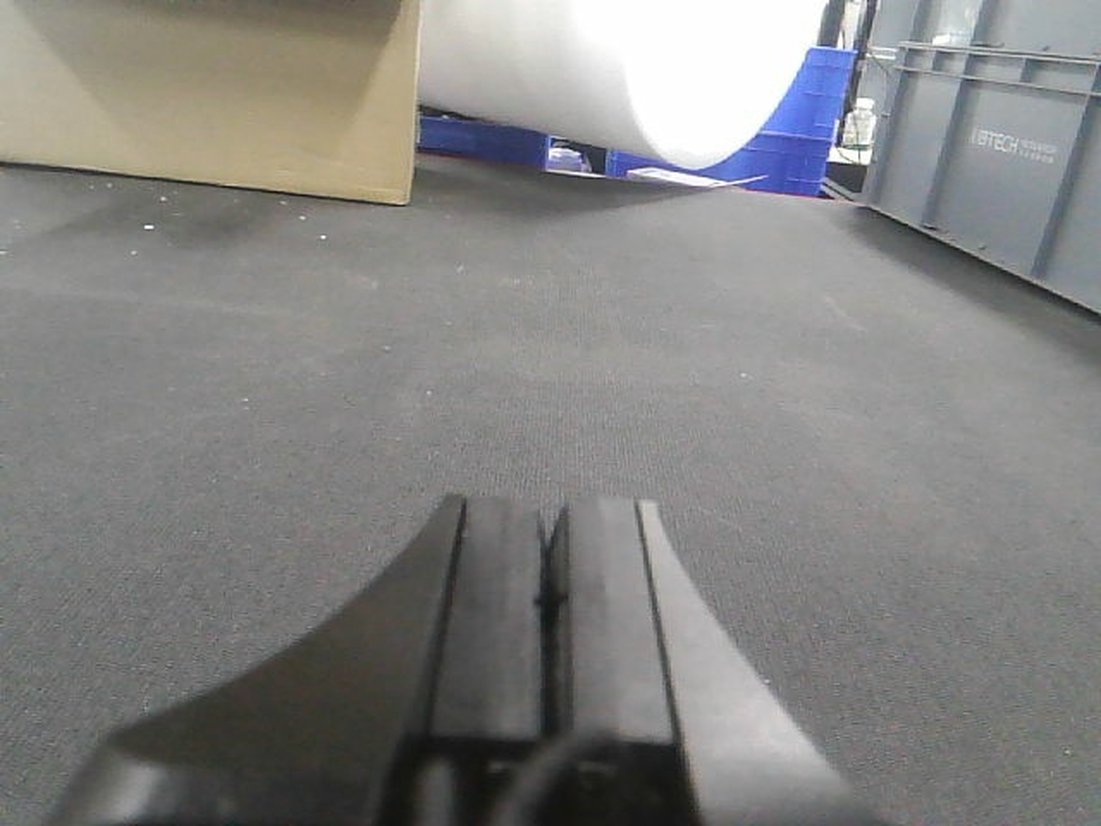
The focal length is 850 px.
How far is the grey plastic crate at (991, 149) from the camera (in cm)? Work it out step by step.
Real span: about 22.8 cm
Endpoints: (982, 256), (1001, 50)
Apparent span = sqrt((1001 - 982)^2 + (256 - 50)^2) = 207 px
Depth = focal length * real span / apparent span = 850 * 22.8 / 207 = 93.6 cm
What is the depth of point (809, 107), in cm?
142.5
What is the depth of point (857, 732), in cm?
28.8
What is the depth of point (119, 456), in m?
0.398
